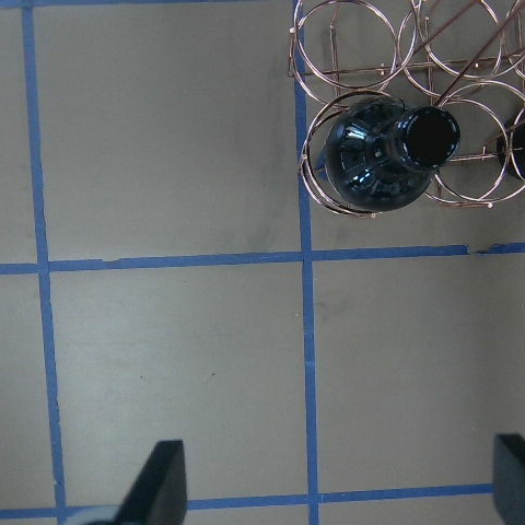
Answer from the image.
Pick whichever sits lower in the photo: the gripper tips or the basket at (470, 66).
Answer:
In the photo, the gripper tips appear lower than the basket at (470, 66).
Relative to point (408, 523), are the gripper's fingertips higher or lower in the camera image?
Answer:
The gripper's fingertips are higher in the camera image.
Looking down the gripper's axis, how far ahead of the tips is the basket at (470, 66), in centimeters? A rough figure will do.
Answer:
About 32 cm along the axis.
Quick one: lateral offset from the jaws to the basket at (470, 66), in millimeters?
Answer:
My estimate is 147 mm to the right.
